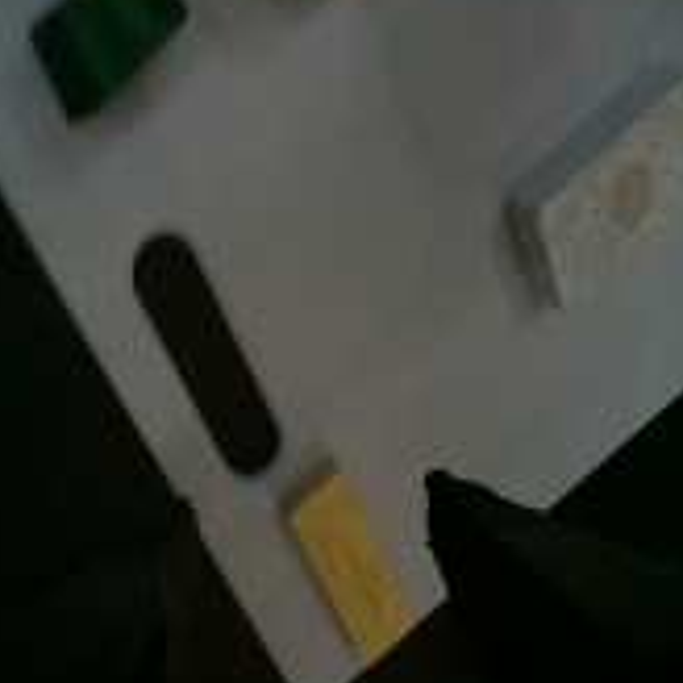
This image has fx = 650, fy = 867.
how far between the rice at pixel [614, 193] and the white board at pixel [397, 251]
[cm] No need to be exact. Just about 8 centimetres.
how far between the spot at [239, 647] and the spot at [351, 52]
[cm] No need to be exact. Just about 18 centimetres.
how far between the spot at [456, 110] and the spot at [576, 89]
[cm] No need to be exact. Just about 5 centimetres.
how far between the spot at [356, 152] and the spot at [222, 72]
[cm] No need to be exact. Just about 5 centimetres.
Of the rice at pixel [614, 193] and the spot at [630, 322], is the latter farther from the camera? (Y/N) Y
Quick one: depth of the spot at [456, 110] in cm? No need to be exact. Approximately 24 centimetres.
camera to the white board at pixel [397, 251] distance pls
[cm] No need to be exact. Approximately 24 centimetres.
